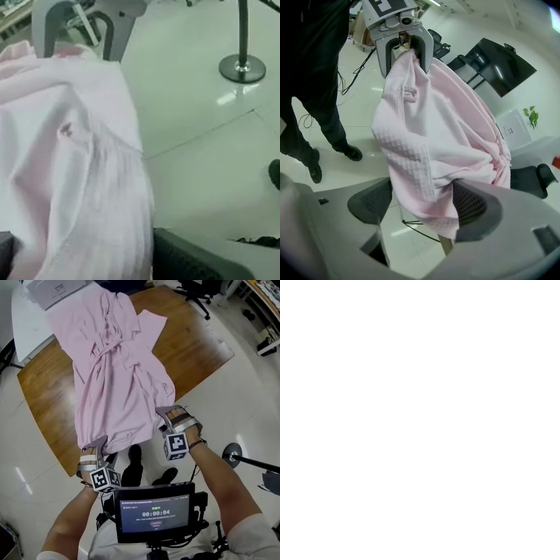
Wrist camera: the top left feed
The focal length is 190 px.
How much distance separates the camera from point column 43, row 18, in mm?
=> 168 millimetres
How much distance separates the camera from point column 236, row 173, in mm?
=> 819 millimetres
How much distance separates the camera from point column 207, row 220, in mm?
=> 740 millimetres
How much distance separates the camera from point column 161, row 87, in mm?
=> 1266 millimetres
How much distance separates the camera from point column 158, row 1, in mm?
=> 2304 millimetres
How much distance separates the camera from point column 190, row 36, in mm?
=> 1551 millimetres
